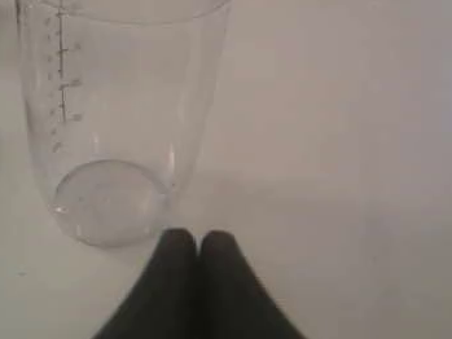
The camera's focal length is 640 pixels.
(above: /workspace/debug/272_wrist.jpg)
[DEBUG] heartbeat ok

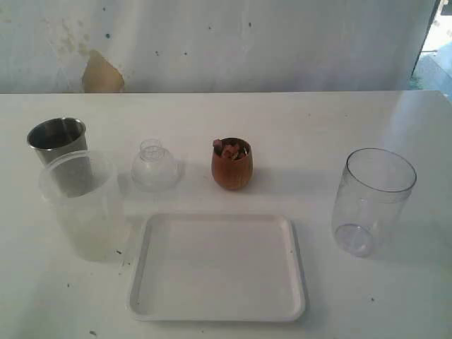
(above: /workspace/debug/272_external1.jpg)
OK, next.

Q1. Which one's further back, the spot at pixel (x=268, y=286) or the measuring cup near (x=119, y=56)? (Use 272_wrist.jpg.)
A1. spot at pixel (x=268, y=286)

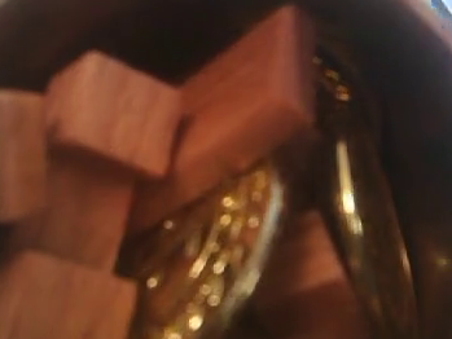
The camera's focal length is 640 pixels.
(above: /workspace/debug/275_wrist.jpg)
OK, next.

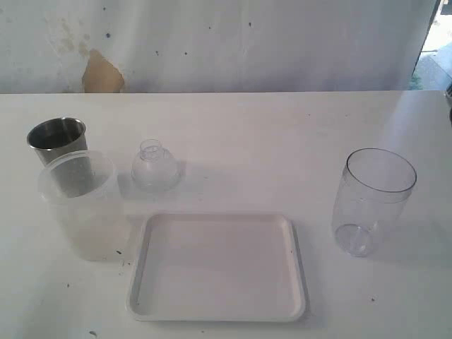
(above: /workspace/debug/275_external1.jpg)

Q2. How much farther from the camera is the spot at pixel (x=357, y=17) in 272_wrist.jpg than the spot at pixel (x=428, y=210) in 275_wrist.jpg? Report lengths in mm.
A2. 452

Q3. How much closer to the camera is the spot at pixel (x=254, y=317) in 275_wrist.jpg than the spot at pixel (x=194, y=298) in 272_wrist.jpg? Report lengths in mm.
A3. 21

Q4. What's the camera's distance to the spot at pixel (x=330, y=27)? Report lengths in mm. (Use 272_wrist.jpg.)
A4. 518

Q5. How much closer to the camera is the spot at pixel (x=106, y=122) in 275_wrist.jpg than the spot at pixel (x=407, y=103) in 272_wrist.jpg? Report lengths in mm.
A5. 385

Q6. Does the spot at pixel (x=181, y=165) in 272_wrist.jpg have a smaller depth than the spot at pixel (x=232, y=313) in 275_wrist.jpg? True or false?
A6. False.

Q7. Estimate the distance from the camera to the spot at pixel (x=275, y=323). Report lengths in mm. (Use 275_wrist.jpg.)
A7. 75

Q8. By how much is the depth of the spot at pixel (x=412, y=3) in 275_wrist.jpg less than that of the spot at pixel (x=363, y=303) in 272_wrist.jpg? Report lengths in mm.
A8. 242

